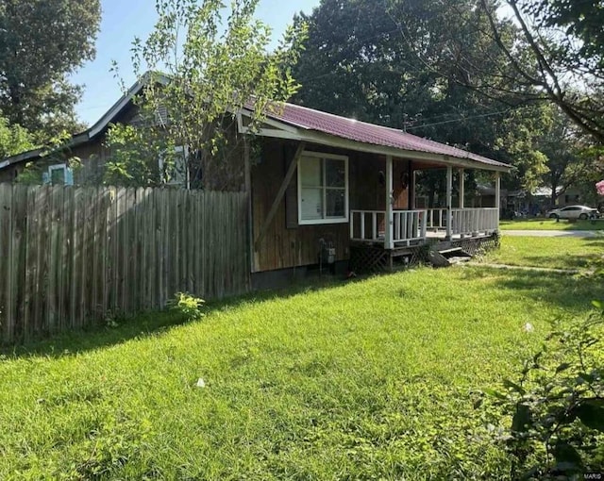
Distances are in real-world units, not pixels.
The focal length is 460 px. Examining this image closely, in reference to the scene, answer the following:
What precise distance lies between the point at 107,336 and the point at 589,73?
5412 millimetres

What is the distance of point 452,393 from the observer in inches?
142

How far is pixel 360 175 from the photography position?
1155cm

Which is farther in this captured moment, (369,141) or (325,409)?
(369,141)

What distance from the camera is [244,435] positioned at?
3.05 metres

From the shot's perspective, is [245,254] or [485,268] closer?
[245,254]

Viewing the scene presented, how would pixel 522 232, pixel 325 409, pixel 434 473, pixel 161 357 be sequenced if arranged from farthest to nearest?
pixel 522 232 > pixel 161 357 > pixel 325 409 > pixel 434 473

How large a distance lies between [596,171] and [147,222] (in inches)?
227

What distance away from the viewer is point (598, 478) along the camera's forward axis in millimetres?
2027

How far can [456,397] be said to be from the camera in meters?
3.55

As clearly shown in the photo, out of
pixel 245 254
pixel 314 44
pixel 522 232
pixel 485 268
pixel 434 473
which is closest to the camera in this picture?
pixel 434 473

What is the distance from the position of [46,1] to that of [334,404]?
32969 mm

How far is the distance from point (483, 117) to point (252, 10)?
23.7m

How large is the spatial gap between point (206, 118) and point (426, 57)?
5.86 metres

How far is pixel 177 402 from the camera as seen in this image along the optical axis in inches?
140

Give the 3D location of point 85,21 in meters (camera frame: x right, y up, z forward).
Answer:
(-14.20, 14.38, 30.30)

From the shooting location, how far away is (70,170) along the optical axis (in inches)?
489

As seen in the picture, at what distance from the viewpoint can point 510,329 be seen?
5383 millimetres

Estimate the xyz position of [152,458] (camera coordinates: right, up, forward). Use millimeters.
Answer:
(-903, -1318, 2789)

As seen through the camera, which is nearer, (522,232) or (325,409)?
(325,409)

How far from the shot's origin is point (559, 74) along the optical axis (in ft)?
7.42

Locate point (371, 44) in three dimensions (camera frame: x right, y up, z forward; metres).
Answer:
(4.97, 14.02, 33.09)

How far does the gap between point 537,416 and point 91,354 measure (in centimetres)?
431
